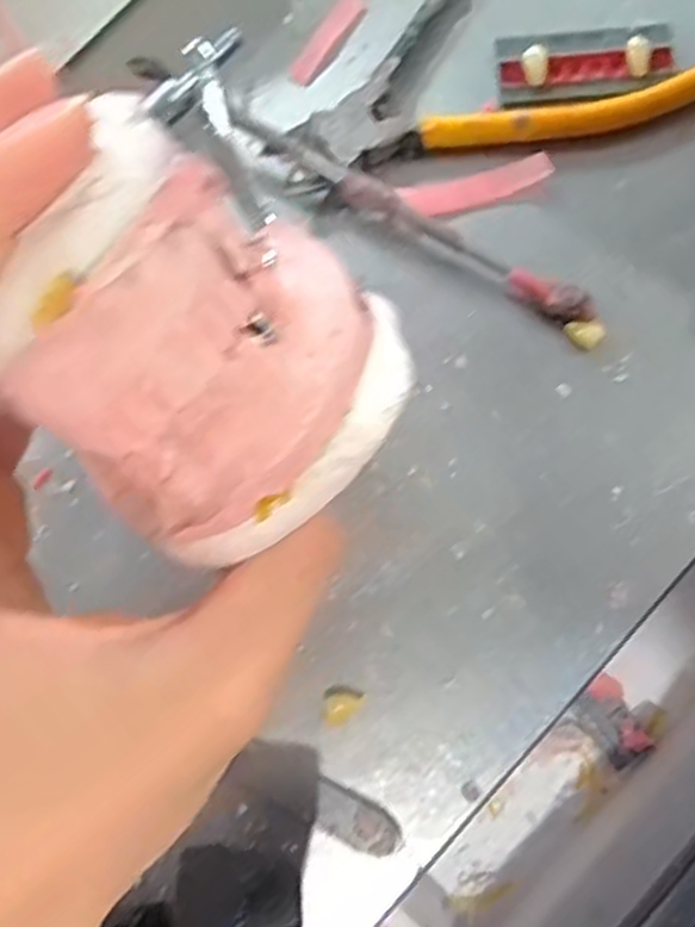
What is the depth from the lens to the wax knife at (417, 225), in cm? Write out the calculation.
Edges: (229, 104), (605, 334)
Actual size across the line of sight ≈ 14.1 cm
Size in pixels = sqrt((605 - 229)^2 + (334 - 104)^2) = 441 px
Focal length ≈ 860 px
Depth = focal length * actual size / size in pixels = 860 * 14.1 / 441 = 27.5 cm
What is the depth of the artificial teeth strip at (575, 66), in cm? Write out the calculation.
Edges: (496, 74), (674, 55)
Actual size across the line of sight ≈ 6.0 cm
Size in pixels = sqrt((674 - 496)^2 + (74 - 55)^2) = 179 px
Depth = focal length * actual size / size in pixels = 860 * 6.0 / 179 = 28.8 cm
